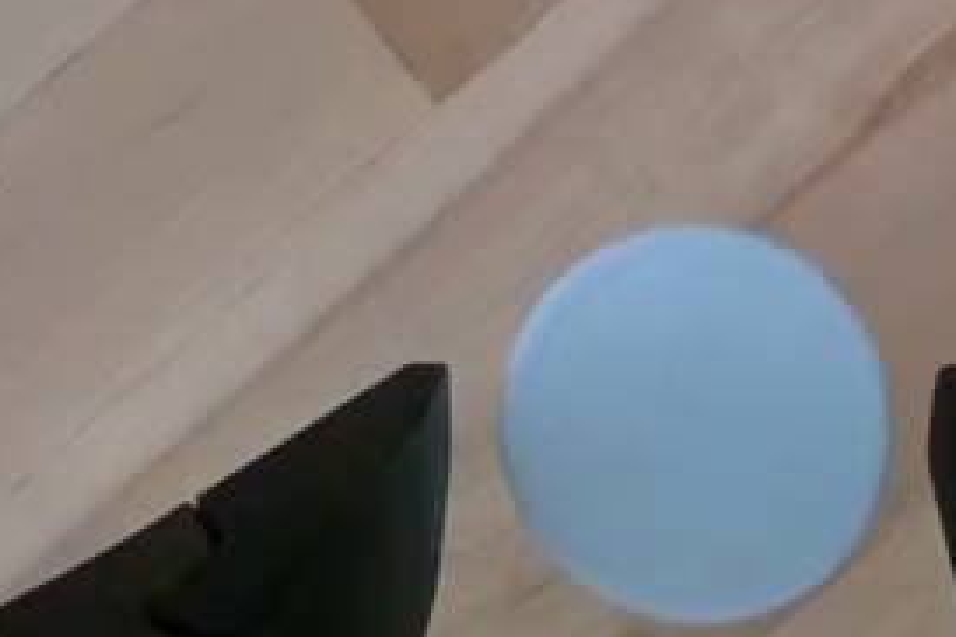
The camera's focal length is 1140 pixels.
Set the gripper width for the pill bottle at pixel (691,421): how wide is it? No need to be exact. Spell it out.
thirty-three millimetres
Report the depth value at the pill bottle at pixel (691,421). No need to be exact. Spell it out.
ninety-eight millimetres
